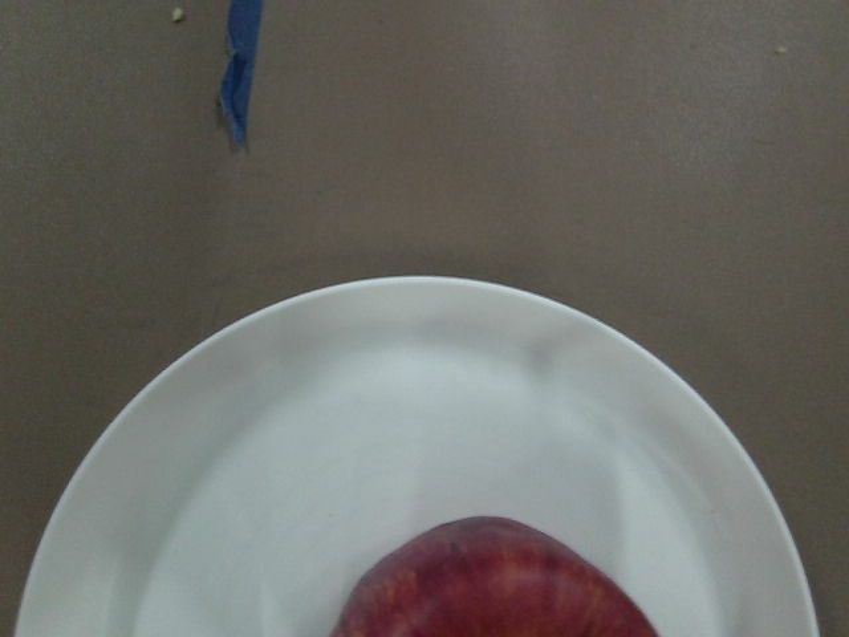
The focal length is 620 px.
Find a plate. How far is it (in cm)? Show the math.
Position in the image: (364, 414)
Endpoints: (86, 457), (747, 457)
Size in pixels = 747 − 86 = 661 px
Physical size ≈ 15.9 cm
Distance = focal length × physical size / size in pixels = 620 × 15.9 / 661 = 14.9 cm
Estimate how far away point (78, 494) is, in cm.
14.5
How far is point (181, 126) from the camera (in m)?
0.179
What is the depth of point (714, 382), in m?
0.170
